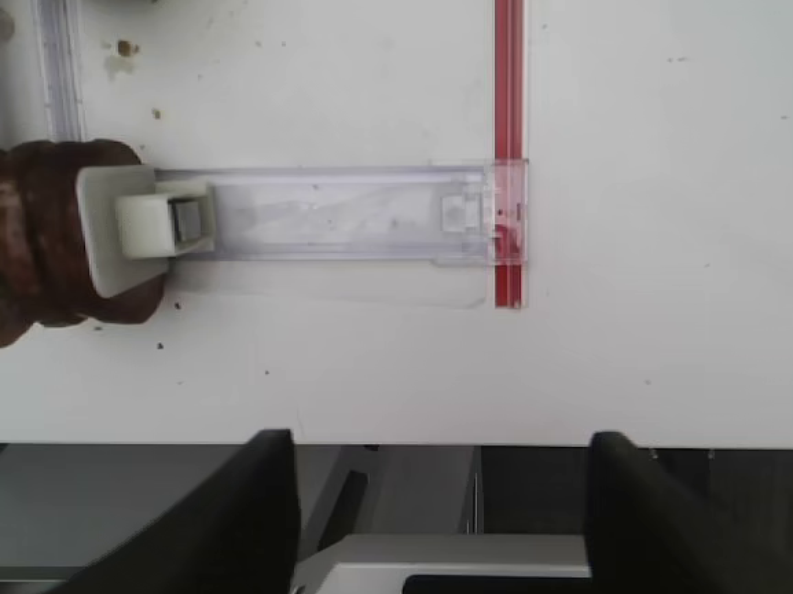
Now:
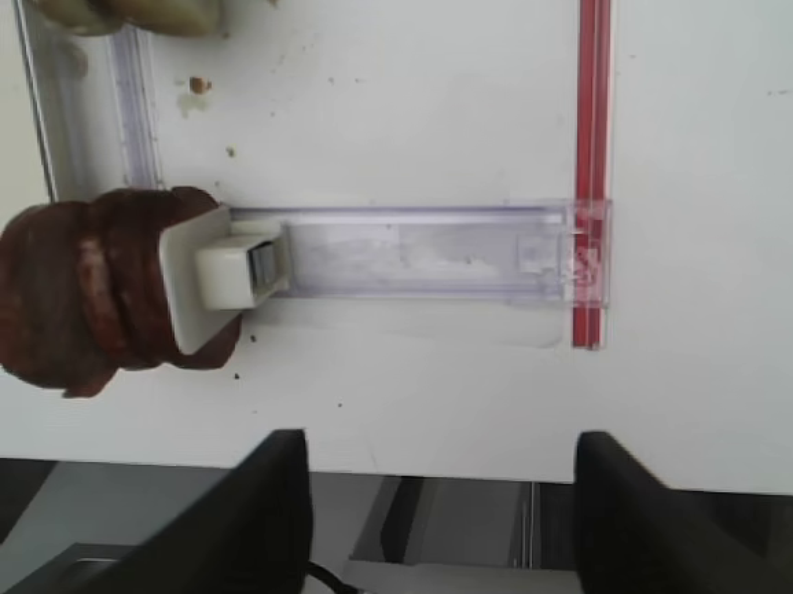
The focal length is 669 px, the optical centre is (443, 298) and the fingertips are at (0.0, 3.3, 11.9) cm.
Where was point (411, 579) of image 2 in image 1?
[341, 548]
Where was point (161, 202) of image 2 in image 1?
[81, 151]
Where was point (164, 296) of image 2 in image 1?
[81, 236]
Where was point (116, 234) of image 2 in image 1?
[34, 178]
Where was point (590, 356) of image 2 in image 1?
[513, 316]
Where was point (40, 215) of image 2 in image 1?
out of view
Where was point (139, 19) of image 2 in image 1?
out of view
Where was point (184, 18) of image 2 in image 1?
out of view
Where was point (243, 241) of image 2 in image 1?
[166, 193]
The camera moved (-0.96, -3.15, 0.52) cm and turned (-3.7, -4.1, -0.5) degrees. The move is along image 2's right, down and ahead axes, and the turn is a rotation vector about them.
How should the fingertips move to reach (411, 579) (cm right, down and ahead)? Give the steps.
Same point in image 1: (341, 548)
Lens distortion: small
Corrected for the turn = (341, 548) rotated by (3.7, 4.1, 0.5) degrees = (389, 497)
Disparity in y = 497 − 579 = -82 px
Pixels from centre = 497 − 298 = 199 px
Depth = (focal length × move down − pixels from centre × move ahead) / disparity = (669 × (-3.15) − 199 × 0.52) / (-82) = (-2107.35 − 103.48) / (-82) = -2210.83 / (-82) = 27.0 cm
Right of the camera = (x − centre x) × depth / focal length = (411 − 443) × 27.0 / 669 = -1.3 cm
Down from the camera = (y − centre y) × depth / focal length = (579 − 298) × 27.0 / 669 = 11.3 cm
From the fingertips = (right, down, depth) − fingertips = (-1.3, 11.3, 27.0) − (0.0, 3.3, 11.9) = (-1.3, 8.0, 15.1) cm
Would the fingertips close on that exact spot? no
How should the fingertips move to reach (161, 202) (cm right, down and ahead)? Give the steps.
Same point in image 1: (81, 151)
Lens distortion: small
Corrected for the turn = (81, 151) rotated by (3.7, 4.1, 0.5) degrees = (137, 108)
Disparity in y = 108 − 202 = -94 px
Pixels from centre = 108 − 298 = -190 px
Depth = (focal length × move down − pixels from centre × move ahead) / disparity = (669 × (-3.15) − (-190) × 0.52) / (-94) = (-2107.35 − (-98.8)) / (-94) = -2008.55 / (-94) = 21.4 cm
Right of the camera = (x − centre x) × depth / focal length = (161 − 443) × 21.4 / 669 = -9.0 cm
Down from the camera = (y − centre y) × depth / focal length = (202 − 298) × 21.4 / 669 = -3.1 cm
From the fingertips = (right, down, depth) − fingertips = (-9.0, -3.1, 21.4) − (0.0, 3.3, 11.9) = (-9.0, -6.4, 9.5) cm
Would the fingertips close on that exact spot? no
